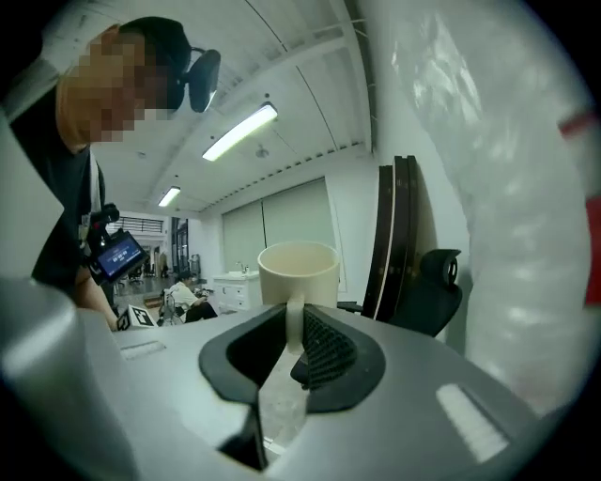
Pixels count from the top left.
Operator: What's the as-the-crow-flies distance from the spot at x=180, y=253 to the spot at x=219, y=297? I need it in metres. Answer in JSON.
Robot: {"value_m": 3.03}
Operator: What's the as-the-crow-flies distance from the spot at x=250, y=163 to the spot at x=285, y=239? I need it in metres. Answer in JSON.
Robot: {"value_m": 1.65}
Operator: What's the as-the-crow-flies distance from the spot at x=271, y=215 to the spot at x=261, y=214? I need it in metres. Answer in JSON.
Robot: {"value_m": 0.31}
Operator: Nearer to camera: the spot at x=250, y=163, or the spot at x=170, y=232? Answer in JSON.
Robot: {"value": "spot at x=250, y=163"}
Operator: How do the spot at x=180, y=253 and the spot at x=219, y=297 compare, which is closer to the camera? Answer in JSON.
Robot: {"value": "spot at x=219, y=297"}
